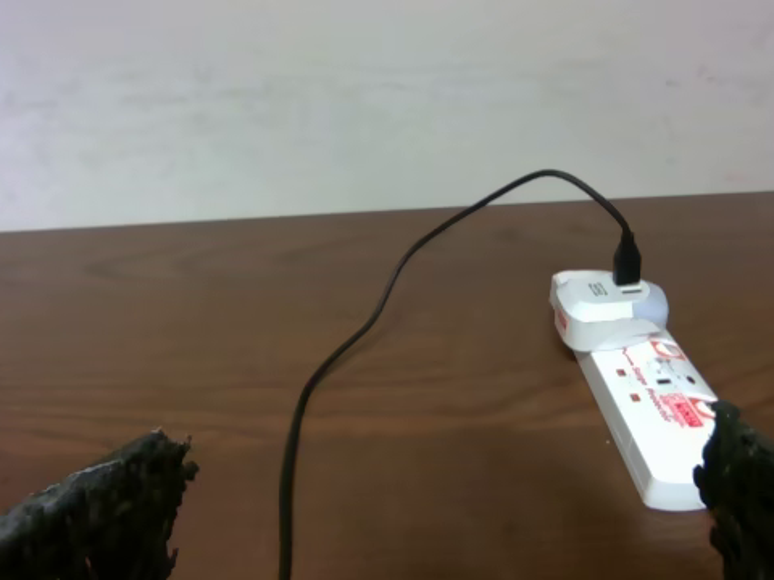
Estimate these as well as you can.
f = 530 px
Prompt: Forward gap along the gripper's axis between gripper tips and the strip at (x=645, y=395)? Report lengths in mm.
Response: roughly 182 mm

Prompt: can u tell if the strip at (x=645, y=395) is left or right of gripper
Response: right

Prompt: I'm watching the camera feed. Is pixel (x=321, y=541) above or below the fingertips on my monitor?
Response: below

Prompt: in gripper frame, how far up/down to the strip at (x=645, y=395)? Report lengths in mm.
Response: down 114 mm

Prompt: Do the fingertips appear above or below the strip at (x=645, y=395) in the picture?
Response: below

